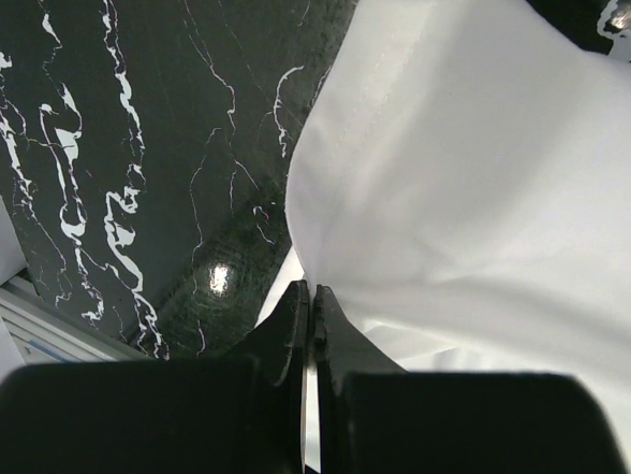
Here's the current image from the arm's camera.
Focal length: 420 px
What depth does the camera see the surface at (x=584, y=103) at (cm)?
12.3 centimetres

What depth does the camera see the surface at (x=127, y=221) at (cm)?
25.2 centimetres

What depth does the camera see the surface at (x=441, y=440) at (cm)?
3.0 centimetres

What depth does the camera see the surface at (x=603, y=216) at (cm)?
13.9 centimetres

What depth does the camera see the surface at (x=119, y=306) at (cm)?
32.0 centimetres

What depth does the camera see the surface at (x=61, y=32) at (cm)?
18.6 centimetres

